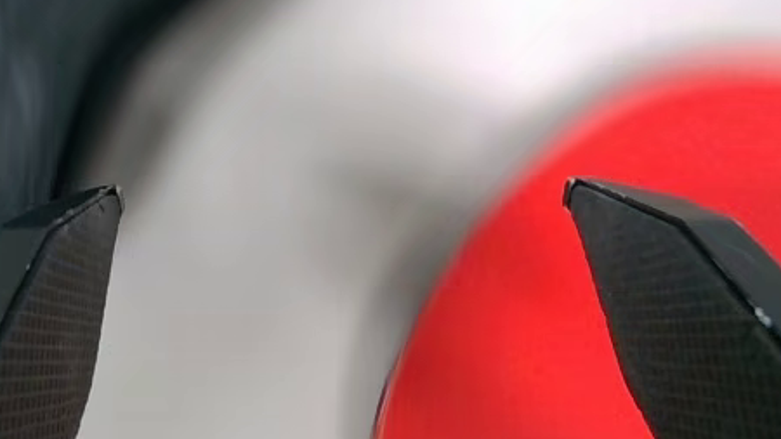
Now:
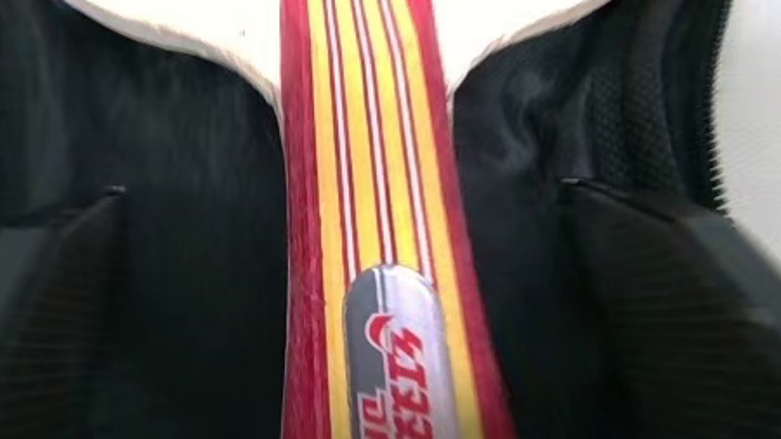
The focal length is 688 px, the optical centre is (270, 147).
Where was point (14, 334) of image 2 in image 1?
on the gripper
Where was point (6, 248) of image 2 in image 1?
on the gripper
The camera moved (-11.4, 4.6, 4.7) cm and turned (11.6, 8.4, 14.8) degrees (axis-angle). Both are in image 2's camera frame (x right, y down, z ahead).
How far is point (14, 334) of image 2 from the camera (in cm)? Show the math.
In image 1: it moves with the camera, so can't triangulate
Depth by eye ≈ 6.6 cm
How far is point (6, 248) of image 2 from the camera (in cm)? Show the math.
In image 1: it moves with the camera, so can't triangulate
Depth by eye ≈ 7.7 cm
